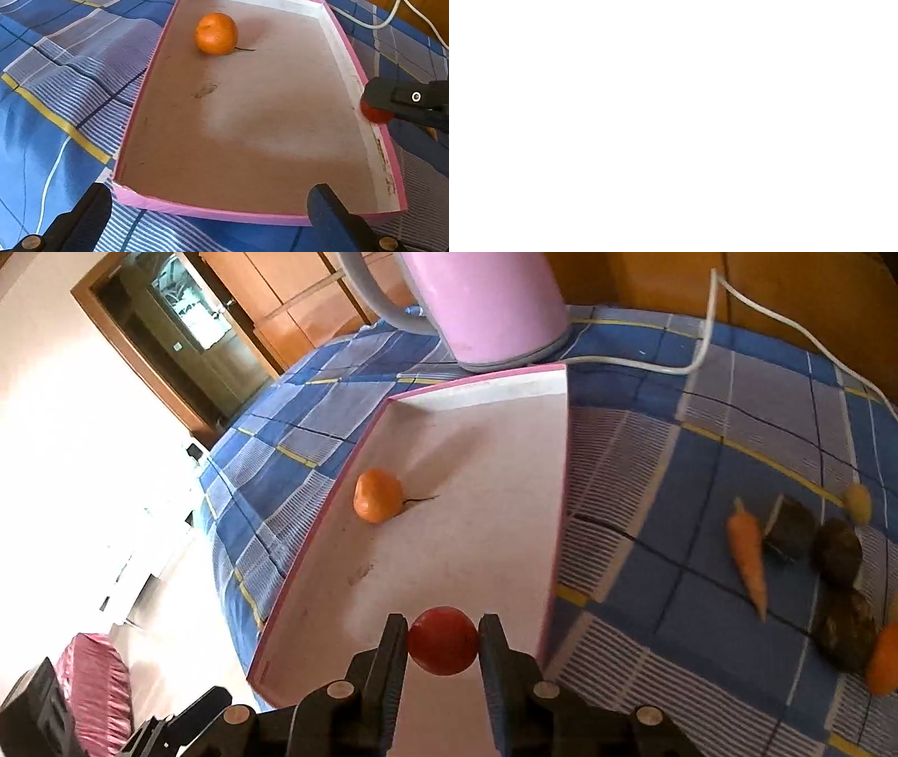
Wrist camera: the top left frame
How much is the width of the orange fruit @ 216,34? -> I'd put it at 4.0 centimeters.
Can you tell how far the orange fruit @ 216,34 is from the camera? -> 23.7 centimeters from the camera.
